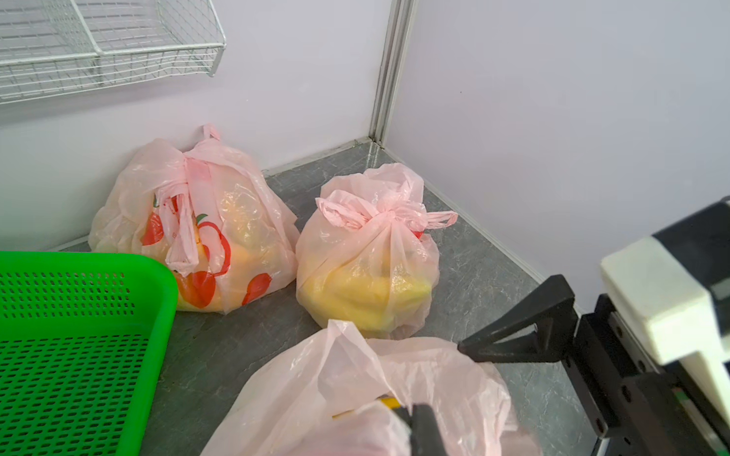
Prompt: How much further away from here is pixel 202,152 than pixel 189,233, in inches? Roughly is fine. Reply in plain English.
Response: The offset in depth of pixel 202,152 relative to pixel 189,233 is 3 in.

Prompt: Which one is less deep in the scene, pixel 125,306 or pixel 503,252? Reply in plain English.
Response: Comparing how far pixel 125,306 and pixel 503,252 are from the camera, the nearer is pixel 125,306.

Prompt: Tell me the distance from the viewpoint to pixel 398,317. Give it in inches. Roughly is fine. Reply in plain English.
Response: Along the camera's viewing axis, pixel 398,317 is 18 in out.

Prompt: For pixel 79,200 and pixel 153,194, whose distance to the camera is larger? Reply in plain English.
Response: Ranking pixel 79,200 and pixel 153,194 by depth, the farther comes out as pixel 79,200.

